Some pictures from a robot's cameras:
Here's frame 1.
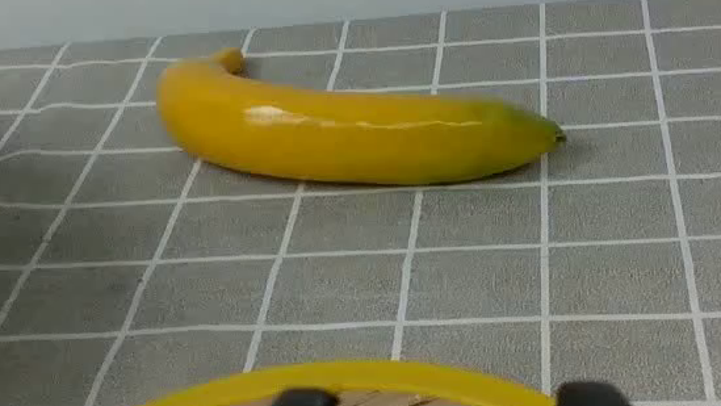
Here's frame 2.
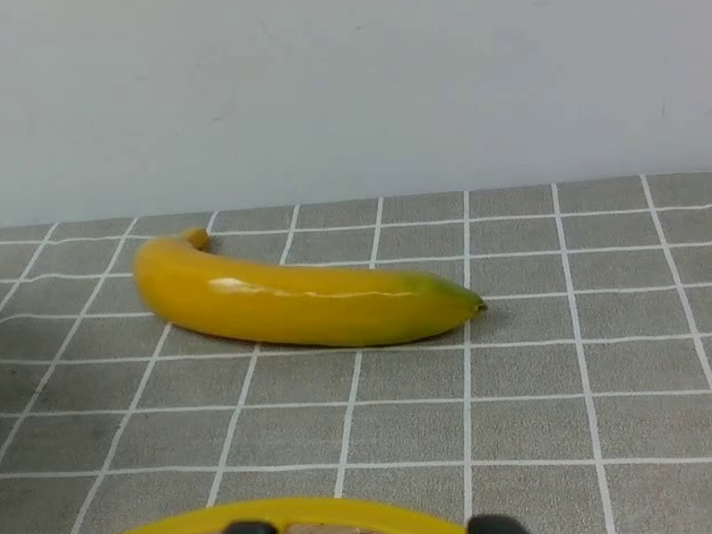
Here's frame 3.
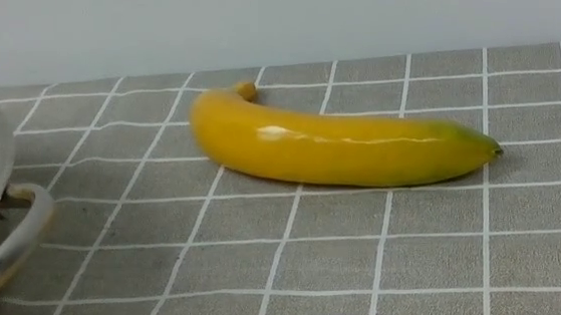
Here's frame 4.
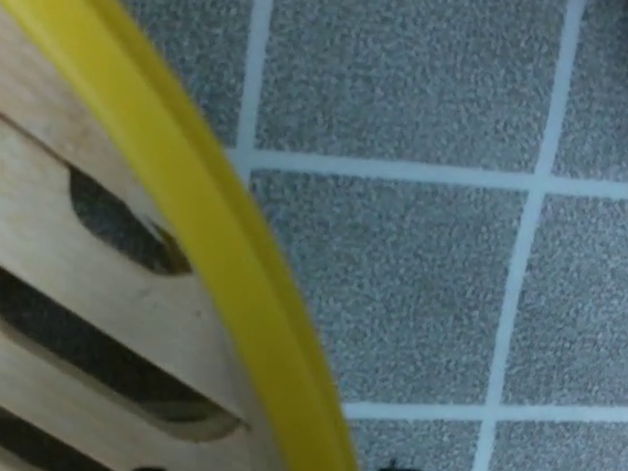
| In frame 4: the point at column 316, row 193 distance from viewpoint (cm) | 14.3 |
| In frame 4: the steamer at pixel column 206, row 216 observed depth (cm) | 7.5 |
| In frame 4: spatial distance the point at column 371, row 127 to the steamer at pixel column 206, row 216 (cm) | 7.1 |
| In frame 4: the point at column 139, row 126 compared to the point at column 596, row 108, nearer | point at column 139, row 126 |
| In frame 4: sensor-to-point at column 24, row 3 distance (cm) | 6.9 |
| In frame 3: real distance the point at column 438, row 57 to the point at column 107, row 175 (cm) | 20.7 |
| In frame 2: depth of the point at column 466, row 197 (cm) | 55.6 |
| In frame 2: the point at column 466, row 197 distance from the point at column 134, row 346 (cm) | 19.9 |
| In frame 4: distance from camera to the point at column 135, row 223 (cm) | 11.8 |
